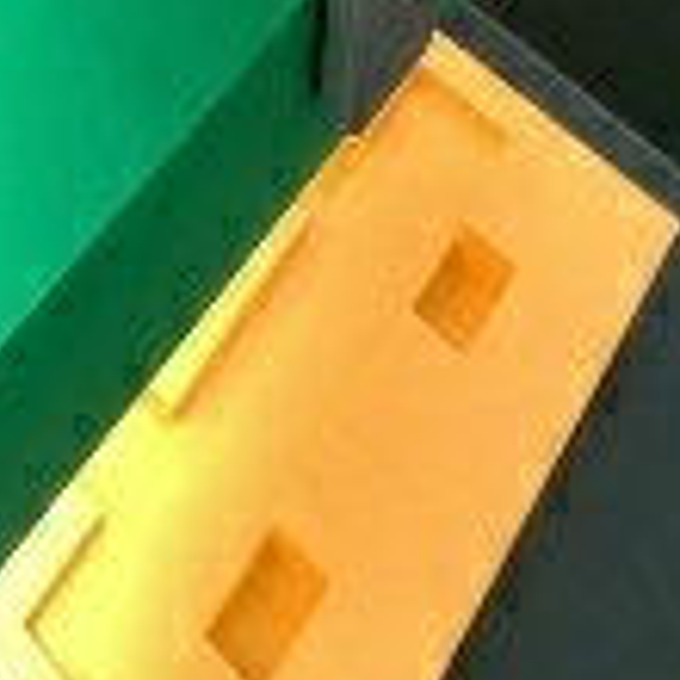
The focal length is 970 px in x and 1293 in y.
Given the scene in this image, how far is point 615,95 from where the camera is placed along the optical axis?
16.40 inches

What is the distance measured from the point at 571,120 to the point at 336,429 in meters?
0.176

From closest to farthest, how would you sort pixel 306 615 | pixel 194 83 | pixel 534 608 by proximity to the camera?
pixel 194 83, pixel 306 615, pixel 534 608

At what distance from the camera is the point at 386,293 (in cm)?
33.8

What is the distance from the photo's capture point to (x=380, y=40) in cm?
13.5

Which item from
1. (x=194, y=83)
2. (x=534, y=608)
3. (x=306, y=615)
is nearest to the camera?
(x=194, y=83)

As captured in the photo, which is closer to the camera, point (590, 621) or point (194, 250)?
point (194, 250)

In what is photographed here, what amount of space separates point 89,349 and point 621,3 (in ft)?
1.015

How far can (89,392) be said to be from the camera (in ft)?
0.446

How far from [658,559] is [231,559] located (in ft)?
0.507

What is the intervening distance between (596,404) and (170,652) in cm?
17.7

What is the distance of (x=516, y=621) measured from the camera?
1.150ft

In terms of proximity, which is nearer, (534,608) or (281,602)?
(281,602)

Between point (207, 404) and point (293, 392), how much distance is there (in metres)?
0.029

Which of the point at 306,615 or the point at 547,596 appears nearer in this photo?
the point at 306,615

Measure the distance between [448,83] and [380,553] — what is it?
0.136 metres

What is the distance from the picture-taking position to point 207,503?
30.8 centimetres

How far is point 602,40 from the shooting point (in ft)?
1.320

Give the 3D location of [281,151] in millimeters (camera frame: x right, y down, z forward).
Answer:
(-9, -22, 152)

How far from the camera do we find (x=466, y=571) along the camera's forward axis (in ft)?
0.975

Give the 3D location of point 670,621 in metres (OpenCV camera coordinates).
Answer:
(0.110, 0.070, 0.356)

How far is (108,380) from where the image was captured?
0.456ft

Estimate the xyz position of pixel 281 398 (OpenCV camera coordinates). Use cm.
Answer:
(-2.0, 1.4, 32.3)
